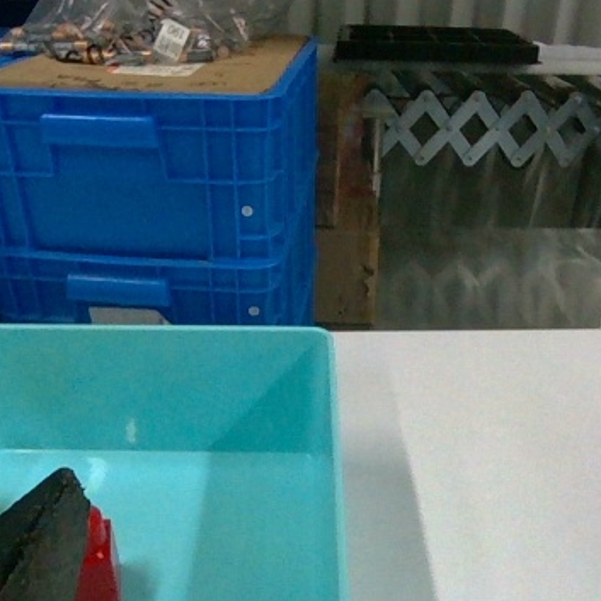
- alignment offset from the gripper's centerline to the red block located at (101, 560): left: 12 cm; down: 21 cm
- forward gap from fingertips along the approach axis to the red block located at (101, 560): 17 cm
